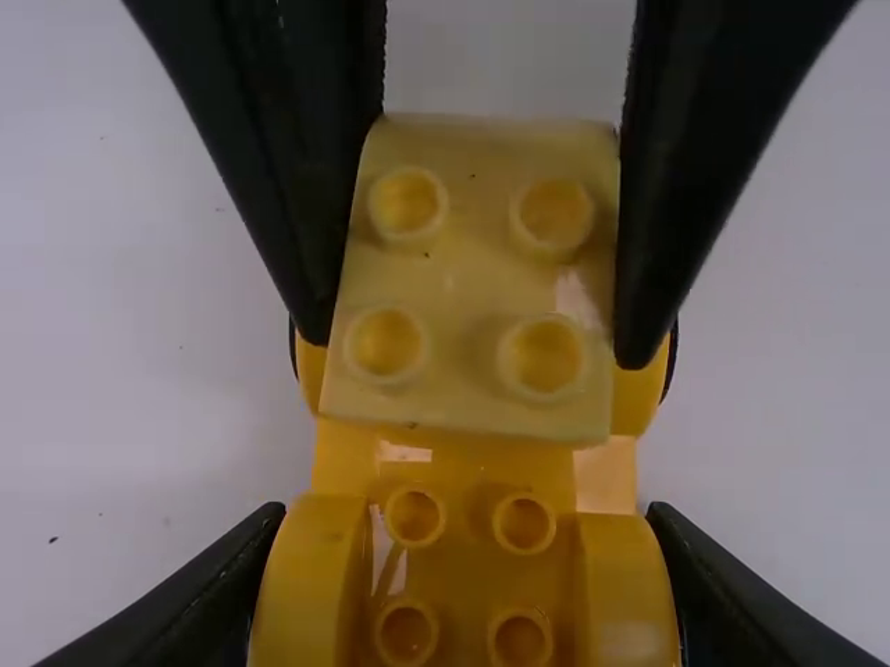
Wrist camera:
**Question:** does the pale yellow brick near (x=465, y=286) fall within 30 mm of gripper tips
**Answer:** No

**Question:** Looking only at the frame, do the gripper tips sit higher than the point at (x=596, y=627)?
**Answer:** Yes

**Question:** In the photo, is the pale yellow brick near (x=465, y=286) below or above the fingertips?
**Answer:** Above

